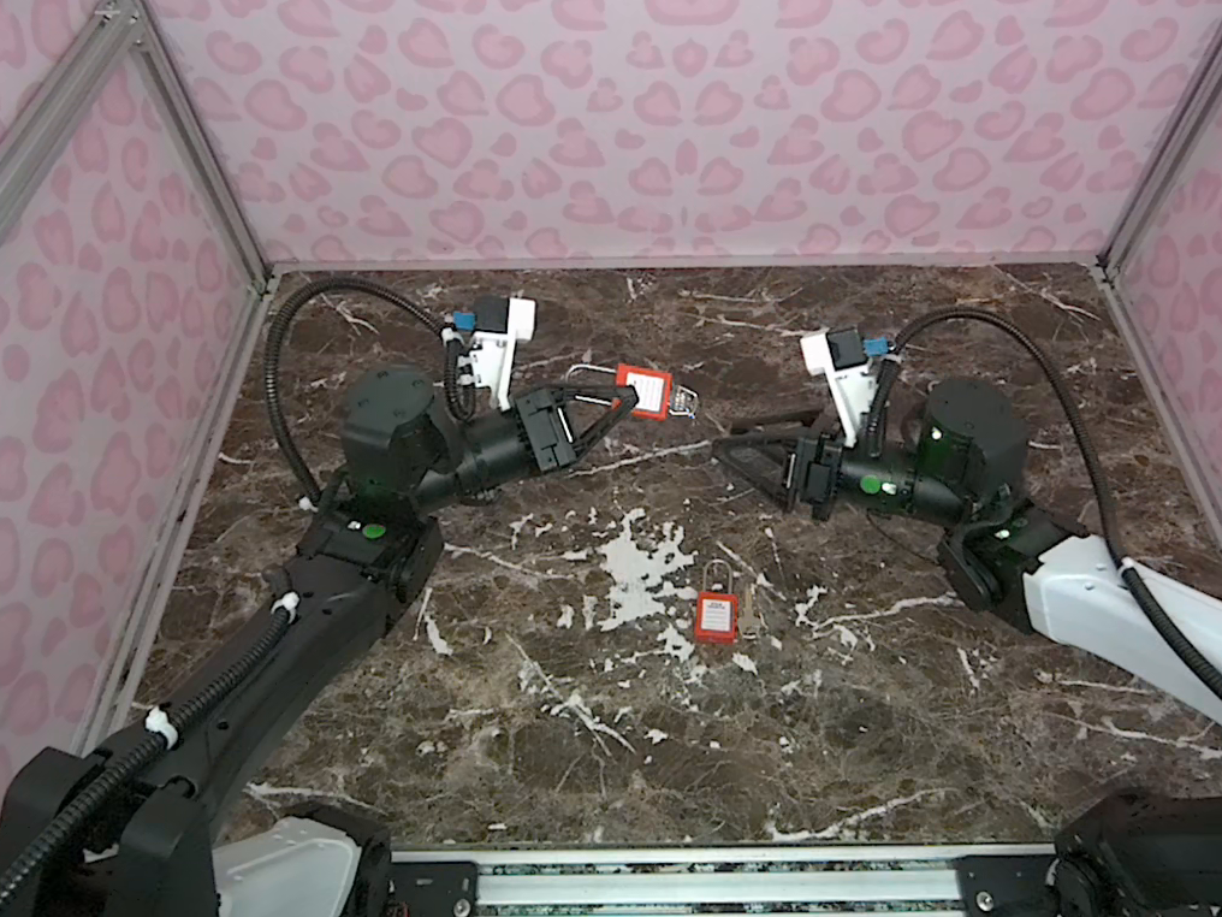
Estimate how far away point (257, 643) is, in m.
0.512
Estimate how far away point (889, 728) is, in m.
0.845
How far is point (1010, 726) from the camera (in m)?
0.845
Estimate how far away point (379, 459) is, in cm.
58.8
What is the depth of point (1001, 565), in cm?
61.7
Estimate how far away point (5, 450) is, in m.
0.801
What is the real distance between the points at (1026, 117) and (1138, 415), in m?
0.382
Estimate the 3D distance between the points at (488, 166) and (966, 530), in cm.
74.5
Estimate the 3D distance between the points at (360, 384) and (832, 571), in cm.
55.9
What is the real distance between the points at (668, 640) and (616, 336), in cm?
40.5
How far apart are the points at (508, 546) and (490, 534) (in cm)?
2.8
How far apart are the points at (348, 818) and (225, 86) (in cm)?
80.1
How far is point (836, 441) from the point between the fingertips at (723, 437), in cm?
10.7
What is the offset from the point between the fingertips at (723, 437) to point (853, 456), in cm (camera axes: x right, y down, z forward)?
9.5, 0.9, -5.8
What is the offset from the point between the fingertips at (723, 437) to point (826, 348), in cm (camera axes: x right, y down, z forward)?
7.5, -7.5, -5.8
